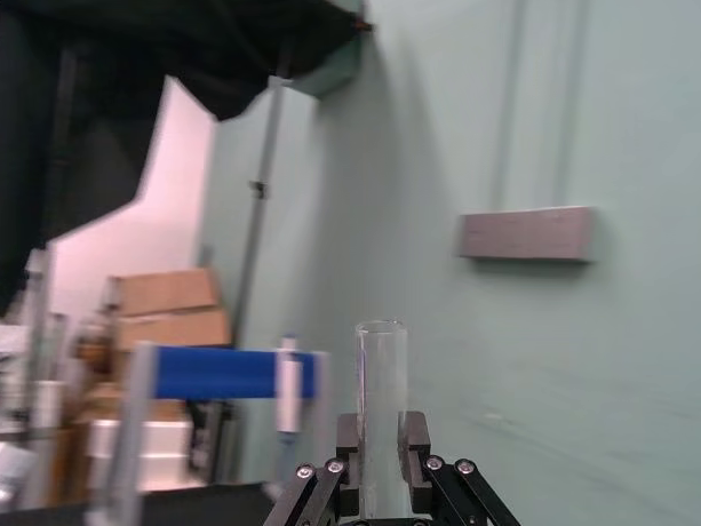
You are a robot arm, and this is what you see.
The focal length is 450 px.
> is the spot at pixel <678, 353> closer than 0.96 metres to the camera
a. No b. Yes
b. Yes
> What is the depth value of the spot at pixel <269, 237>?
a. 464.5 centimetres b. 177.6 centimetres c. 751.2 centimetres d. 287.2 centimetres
b. 177.6 centimetres
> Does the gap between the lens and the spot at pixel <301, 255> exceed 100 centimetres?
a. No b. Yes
b. Yes
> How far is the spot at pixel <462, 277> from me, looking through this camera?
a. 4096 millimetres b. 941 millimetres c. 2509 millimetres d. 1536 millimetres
b. 941 millimetres
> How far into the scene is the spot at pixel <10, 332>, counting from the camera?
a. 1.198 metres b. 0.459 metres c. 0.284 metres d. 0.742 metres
a. 1.198 metres
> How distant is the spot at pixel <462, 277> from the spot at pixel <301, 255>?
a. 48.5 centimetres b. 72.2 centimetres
b. 72.2 centimetres
